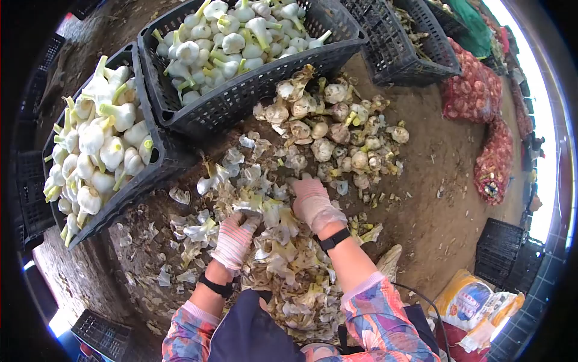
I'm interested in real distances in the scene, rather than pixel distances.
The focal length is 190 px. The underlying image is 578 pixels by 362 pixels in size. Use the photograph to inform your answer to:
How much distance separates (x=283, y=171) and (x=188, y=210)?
0.986ft

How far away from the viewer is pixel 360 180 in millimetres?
512

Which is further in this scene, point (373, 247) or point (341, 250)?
point (373, 247)

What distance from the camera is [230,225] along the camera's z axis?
0.341 metres

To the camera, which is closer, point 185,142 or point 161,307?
point 185,142

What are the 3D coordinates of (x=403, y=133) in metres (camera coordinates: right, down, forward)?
(0.354, -0.160, 0.497)

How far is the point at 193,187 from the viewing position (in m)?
0.482

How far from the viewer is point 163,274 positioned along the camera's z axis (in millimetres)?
428

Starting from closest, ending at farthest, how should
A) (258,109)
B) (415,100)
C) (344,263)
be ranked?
1. (344,263)
2. (258,109)
3. (415,100)

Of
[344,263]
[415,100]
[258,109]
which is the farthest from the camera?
[415,100]

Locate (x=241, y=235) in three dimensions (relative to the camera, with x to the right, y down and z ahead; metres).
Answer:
(-0.094, 0.098, 0.329)

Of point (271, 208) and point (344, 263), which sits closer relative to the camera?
point (344, 263)

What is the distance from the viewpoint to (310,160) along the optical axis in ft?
1.665

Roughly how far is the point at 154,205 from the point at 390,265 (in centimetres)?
79.6

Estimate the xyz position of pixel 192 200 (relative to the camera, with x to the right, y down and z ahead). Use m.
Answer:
(-0.283, 0.050, 0.475)

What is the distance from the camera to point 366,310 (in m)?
0.243

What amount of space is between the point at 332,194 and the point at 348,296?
0.300 m

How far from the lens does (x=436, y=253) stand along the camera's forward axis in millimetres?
647

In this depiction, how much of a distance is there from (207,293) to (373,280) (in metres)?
0.319

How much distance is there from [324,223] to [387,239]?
15.88 inches

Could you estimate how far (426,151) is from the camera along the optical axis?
1.863 feet

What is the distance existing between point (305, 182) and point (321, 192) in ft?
0.147

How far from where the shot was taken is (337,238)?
0.363 meters
